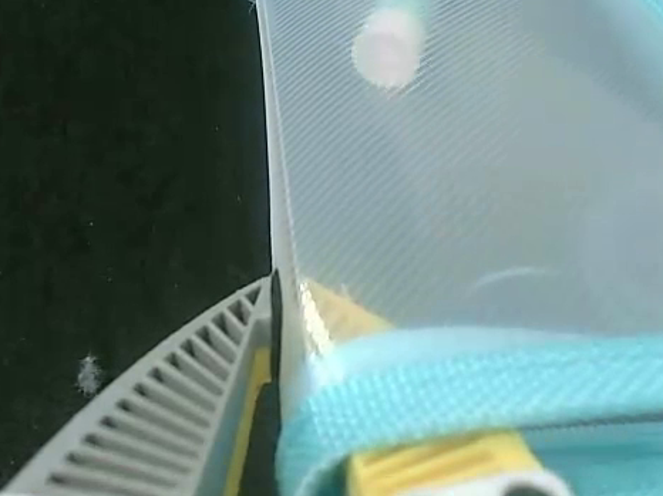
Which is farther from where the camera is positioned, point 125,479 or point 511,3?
point 511,3

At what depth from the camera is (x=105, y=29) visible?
0.240 meters

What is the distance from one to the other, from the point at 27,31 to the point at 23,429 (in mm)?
142

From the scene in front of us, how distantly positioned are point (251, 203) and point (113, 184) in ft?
0.164

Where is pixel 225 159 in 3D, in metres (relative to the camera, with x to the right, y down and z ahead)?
(-0.039, -0.032, 0.234)

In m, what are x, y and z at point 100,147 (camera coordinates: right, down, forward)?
(-0.084, -0.037, 0.235)

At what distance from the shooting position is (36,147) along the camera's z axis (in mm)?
235

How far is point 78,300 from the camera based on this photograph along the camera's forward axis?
0.751ft

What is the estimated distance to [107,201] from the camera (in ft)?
0.763

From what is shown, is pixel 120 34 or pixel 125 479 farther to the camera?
pixel 120 34

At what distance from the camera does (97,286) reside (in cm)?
22.9

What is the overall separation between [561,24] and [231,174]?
12.8 centimetres

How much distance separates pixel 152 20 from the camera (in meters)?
0.240

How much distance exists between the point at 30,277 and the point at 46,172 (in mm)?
38

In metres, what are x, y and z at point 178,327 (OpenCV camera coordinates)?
(-0.052, 0.027, 0.225)

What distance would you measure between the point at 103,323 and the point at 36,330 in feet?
0.074

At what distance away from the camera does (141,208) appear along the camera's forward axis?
0.232 metres

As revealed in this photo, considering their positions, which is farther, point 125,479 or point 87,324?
point 87,324

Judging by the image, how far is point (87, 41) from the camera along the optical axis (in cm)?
23.9

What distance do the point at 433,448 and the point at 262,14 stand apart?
0.178 meters

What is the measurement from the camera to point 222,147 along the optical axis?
0.770 feet
